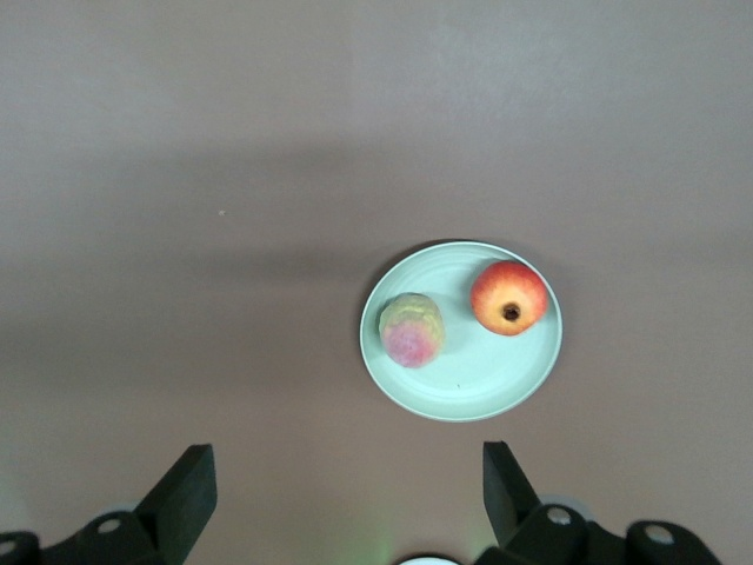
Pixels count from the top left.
Q1. How far to the left or right of where the gripper is pointing is the round red fruit at pixel column 510, row 299? A rough figure will do.
A1. 14 centimeters right, roughly.

Q2. Is the pink-and-yellow-green fruit at pixel column 410, row 331 or the pale green plate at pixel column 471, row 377 nearer my end effector?
A2. Closer one's the pink-and-yellow-green fruit.

Q3. Forward gap along the gripper's axis between gripper tips and the round red fruit at pixel column 510, row 299? A rough figure will do.
A3. The round red fruit at pixel column 510, row 299: 28 centimeters.

